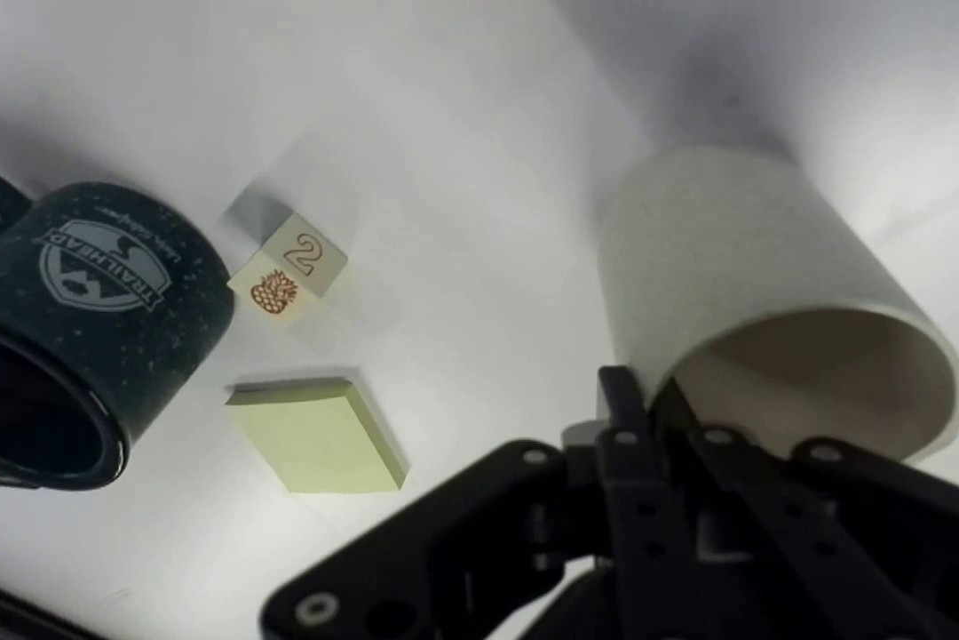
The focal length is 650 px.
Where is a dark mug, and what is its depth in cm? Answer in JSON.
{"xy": [94, 303], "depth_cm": 24.2}
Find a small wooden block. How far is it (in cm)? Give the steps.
Pixel: (283, 281)
Edges: (258, 309), (321, 235)
Span in pixels = √((321 - 258)² + (309 - 235)²) = 97 px
Real span ≈ 3.9 cm
Distance from the camera = focal length · real span / span in pixels = 650 · 3.9 / 97 = 26.1 cm
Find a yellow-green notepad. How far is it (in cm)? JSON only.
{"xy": [311, 428], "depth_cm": 35.8}
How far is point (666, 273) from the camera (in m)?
0.17
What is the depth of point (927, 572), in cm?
10.5
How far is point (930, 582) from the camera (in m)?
0.10
